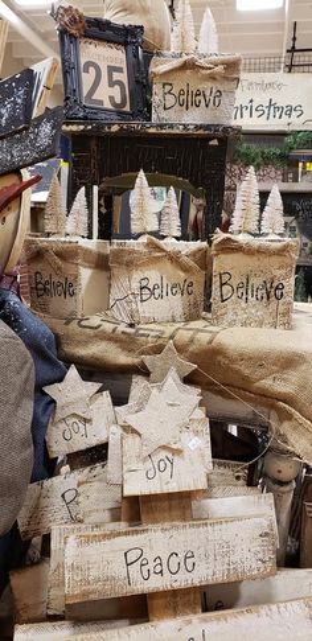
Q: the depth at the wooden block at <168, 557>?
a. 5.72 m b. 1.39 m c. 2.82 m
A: b
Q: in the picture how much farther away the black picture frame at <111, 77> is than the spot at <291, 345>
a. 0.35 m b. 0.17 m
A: a
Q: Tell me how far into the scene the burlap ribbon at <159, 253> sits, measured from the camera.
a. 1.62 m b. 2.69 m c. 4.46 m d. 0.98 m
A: a
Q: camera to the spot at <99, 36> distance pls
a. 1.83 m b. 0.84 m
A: a
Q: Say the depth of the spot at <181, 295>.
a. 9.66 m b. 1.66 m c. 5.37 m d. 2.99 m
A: b
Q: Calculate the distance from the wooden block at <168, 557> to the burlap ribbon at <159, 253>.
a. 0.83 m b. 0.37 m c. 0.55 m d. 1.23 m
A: c
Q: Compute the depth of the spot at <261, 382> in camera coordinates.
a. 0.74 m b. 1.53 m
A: b
